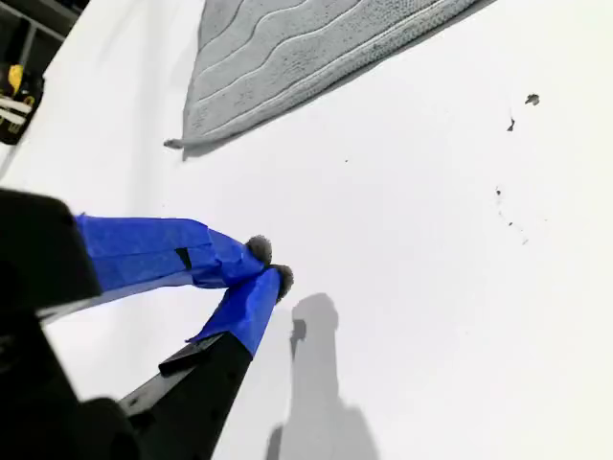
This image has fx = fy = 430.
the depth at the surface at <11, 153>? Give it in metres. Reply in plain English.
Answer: Relative to the camera, the surface at <11, 153> sits at a depth of 0.604 m.
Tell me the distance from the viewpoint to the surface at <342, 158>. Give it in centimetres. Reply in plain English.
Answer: The surface at <342, 158> is at a depth of 16.8 cm.
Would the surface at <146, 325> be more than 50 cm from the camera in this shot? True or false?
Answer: false
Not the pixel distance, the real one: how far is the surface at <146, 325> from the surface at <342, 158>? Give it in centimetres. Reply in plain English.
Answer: A string stretched from the surface at <146, 325> to the surface at <342, 158> would measure 13.6 cm.
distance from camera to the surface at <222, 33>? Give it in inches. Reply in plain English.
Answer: The depth of the surface at <222, 33> is 10.3 in.
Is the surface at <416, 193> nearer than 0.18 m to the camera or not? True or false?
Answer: true
